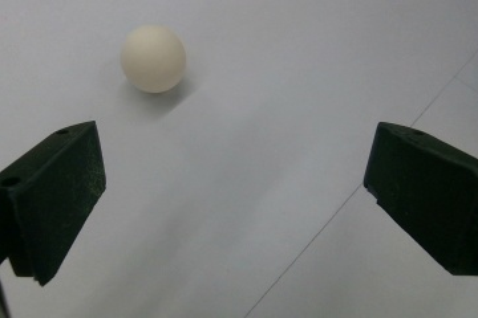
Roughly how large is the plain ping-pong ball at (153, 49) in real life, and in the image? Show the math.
Physical size ≈ 3.7 cm
Endpoints: (153, 25), (153, 92)
Size in pixels = 92 − 25 = 67 px
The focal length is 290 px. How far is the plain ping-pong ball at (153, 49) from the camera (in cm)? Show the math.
Distance from the camera = focal length × physical size ÷ size in pixels = 290 × 3.7 ÷ 67 = 16.0 cm
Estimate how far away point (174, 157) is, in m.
0.174
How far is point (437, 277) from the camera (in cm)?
15.3
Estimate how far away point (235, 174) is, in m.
0.171
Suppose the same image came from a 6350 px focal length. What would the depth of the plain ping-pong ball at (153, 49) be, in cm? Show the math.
Distance from the camera = focal length × physical size ÷ size in pixels = 6350 × 3.7 ÷ 67 = 350.7 cm
